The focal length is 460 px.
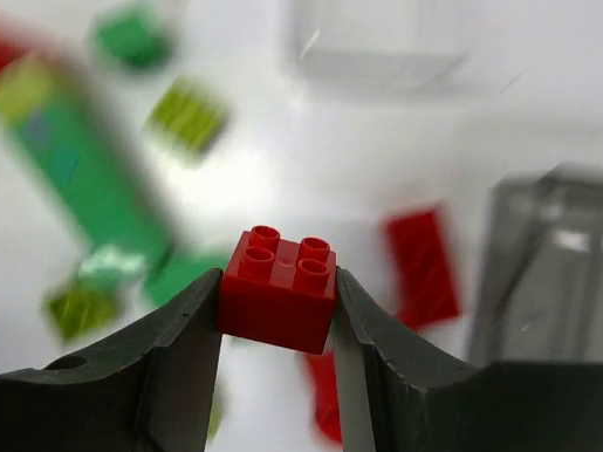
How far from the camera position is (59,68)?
24.9 centimetres

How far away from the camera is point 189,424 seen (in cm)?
9.7

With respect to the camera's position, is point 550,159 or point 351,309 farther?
point 550,159

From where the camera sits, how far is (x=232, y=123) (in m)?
0.267

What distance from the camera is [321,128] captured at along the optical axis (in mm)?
266

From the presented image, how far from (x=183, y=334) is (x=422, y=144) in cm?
20.9

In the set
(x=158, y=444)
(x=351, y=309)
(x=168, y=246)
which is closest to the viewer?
(x=158, y=444)

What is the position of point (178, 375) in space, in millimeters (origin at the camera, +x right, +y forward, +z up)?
(-24, 88, -29)

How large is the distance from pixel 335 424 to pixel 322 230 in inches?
4.22

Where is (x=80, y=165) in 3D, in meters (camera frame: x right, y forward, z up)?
(-0.112, 0.230, 0.031)

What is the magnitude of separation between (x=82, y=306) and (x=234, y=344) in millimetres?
90

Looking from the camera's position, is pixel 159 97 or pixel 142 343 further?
pixel 159 97

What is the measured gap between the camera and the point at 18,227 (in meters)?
0.274

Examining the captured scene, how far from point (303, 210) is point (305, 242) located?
11.9 centimetres

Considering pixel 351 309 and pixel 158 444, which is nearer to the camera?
pixel 158 444

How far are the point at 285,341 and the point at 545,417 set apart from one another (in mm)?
108

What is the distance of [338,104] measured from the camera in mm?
265

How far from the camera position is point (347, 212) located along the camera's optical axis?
0.270 meters

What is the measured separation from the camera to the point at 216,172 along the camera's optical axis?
0.269 meters

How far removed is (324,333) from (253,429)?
0.588 ft

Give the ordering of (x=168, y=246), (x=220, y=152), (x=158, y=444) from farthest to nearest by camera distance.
(x=220, y=152) > (x=168, y=246) > (x=158, y=444)

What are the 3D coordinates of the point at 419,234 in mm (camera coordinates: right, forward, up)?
(64, 251, -5)

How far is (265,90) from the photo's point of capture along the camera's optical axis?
265 millimetres
